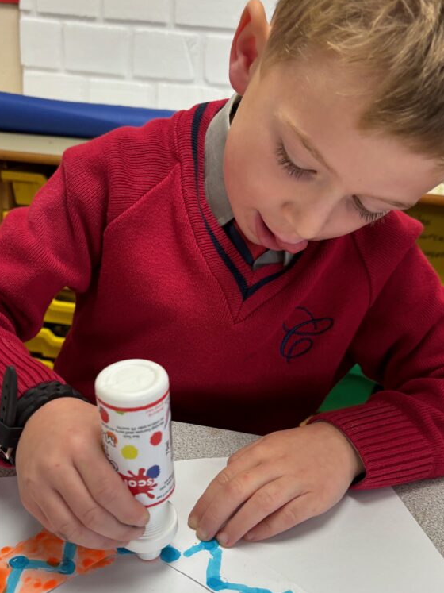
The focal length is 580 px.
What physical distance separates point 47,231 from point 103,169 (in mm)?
94

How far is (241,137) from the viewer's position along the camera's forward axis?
0.53 metres

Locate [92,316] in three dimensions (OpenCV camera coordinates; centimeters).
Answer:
(-16, 3, 73)

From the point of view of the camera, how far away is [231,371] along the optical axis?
2.34 ft

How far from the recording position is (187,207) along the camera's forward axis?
66 cm

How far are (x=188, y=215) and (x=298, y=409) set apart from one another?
0.31 meters

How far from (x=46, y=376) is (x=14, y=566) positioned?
162 mm

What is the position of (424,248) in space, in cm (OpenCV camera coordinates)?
(47, -11, 139)

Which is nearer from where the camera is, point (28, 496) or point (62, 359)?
point (28, 496)

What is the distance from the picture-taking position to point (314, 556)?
1.50ft

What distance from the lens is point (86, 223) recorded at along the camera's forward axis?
66cm

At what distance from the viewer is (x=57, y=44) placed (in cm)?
164

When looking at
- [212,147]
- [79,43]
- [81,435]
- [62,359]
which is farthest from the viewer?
[79,43]

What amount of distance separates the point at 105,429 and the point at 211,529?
16 cm

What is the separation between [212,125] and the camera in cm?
66

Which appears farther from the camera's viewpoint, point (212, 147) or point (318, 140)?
point (212, 147)

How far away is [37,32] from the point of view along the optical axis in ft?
5.37

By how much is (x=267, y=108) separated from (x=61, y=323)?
1.15 m

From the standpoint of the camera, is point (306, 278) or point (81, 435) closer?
point (81, 435)

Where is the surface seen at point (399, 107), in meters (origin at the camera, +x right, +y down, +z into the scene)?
(0.13, -0.13, 0.43)

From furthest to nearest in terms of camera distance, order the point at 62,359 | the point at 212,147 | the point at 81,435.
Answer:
the point at 62,359 > the point at 212,147 > the point at 81,435

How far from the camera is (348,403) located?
1.14m

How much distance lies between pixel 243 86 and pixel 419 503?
418mm
